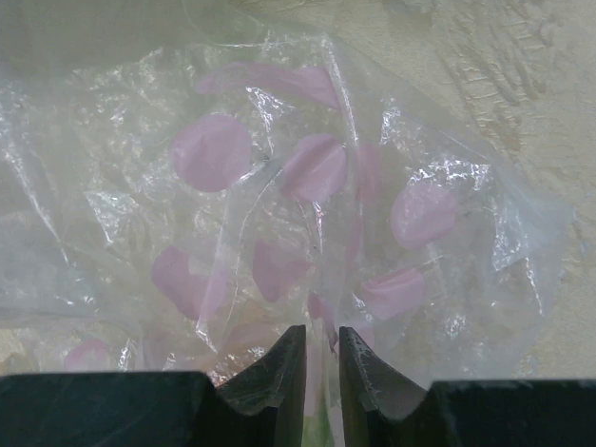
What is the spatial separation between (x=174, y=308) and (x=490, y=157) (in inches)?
6.92

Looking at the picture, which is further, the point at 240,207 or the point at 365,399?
the point at 240,207

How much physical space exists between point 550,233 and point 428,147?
7.7 cm

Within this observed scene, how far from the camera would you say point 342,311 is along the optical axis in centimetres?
20.5

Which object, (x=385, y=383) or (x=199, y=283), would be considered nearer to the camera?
(x=385, y=383)

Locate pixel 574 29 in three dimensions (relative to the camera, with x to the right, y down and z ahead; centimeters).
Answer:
(13.6, -9.6, 19.2)

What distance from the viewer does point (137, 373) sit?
0.114 feet

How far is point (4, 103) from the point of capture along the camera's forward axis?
217 millimetres

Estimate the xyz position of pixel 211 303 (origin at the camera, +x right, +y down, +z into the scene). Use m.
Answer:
(-0.043, 0.040, 0.209)

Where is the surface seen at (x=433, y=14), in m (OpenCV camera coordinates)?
(0.066, -0.102, 0.197)

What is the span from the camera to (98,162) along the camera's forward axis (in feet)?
0.704

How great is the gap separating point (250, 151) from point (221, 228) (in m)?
0.041

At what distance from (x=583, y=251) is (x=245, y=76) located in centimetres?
19.2

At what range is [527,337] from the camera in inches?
8.04

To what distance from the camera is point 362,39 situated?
0.201 m

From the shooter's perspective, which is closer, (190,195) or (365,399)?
(365,399)

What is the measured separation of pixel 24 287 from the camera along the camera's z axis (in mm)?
220

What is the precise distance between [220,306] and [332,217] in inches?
2.82

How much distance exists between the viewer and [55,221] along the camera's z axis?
8.55 inches

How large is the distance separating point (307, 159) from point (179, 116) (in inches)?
2.64

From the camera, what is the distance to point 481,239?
0.200 meters
